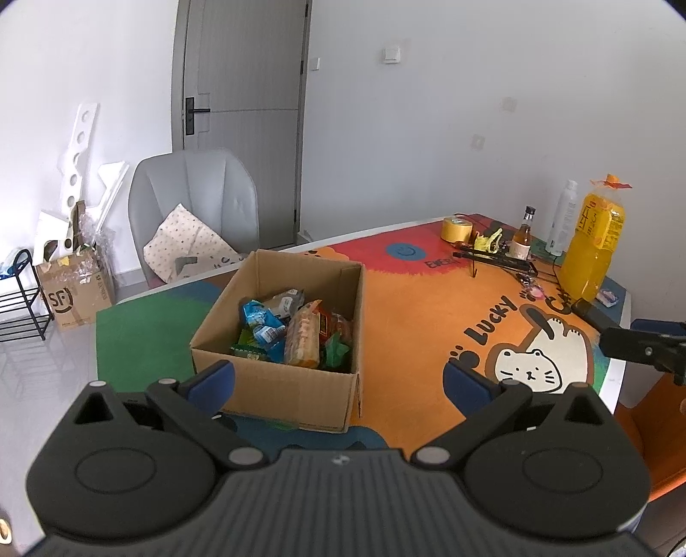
i need the depth for the colourful table mat at pixel (412,309)
Give it in centimetres. Format: JSON
Answer: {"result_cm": 53}
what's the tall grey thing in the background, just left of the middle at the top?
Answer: it's a closed door with a dark handle.
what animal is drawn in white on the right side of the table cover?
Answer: a cat
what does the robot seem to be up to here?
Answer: packing or unpacking snack packets
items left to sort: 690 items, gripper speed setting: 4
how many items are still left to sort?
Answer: there are 690 items left to sort.
Please report the distance between the lens and the surface at (212,26). Give it in centimetres. Format: JSON
Answer: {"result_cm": 130}
